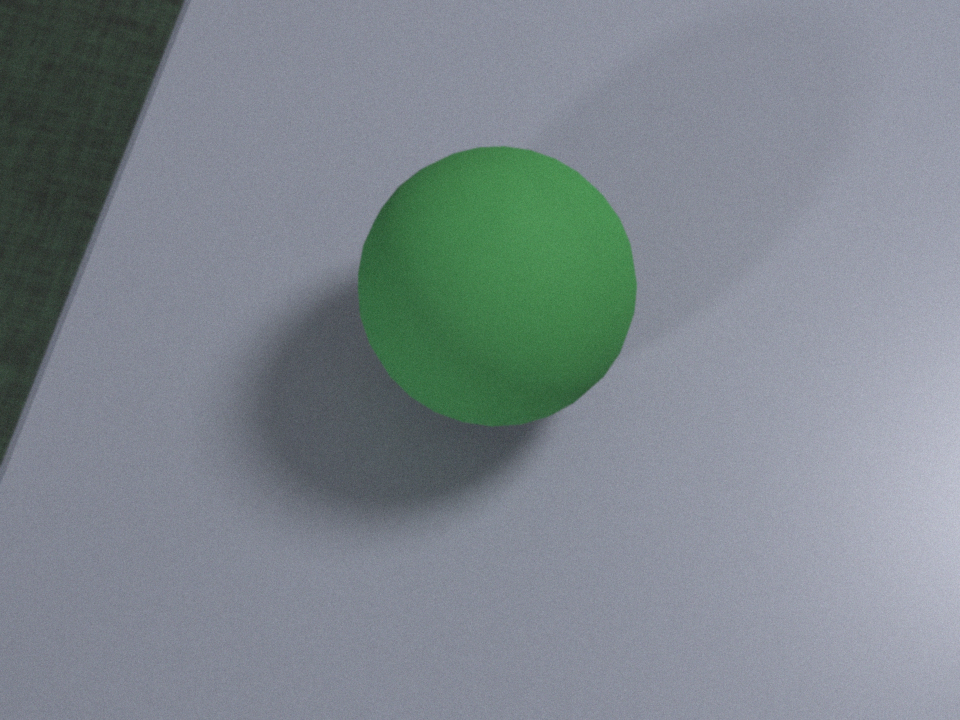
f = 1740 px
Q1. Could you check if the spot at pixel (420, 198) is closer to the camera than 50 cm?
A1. yes

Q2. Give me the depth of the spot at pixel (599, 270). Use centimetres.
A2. about 33.3 cm

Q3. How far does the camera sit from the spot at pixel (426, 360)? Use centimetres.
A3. about 33.4 cm

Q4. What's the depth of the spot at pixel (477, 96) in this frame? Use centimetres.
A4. about 40.7 cm

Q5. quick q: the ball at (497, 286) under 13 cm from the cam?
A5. no

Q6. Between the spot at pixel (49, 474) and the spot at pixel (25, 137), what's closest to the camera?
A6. the spot at pixel (49, 474)

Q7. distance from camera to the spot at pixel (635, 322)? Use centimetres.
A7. about 38.5 cm

